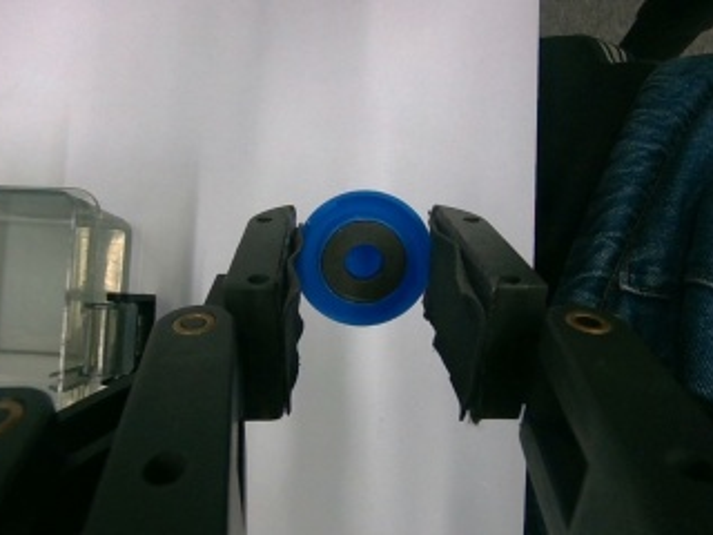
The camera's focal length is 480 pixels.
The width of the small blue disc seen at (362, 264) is 2.5 cm.
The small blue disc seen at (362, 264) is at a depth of 9.3 cm.
